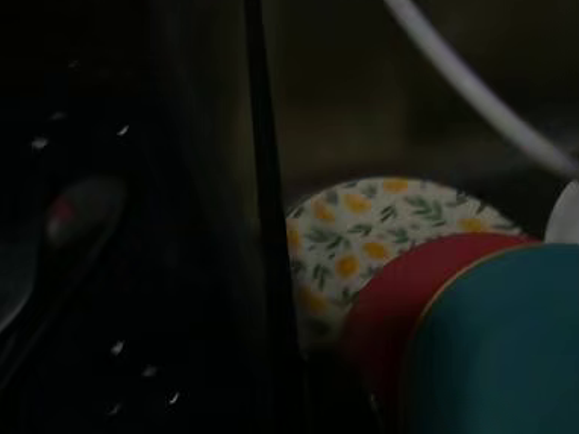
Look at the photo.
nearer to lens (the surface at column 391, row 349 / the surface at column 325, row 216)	surface at column 391, row 349
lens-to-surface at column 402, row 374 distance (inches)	13.5
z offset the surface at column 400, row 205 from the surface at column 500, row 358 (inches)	3.2
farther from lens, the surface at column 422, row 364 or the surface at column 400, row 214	surface at column 400, row 214
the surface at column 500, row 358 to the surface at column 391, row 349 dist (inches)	2.3
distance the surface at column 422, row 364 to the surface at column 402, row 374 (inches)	0.5
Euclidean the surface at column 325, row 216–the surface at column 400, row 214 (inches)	2.0
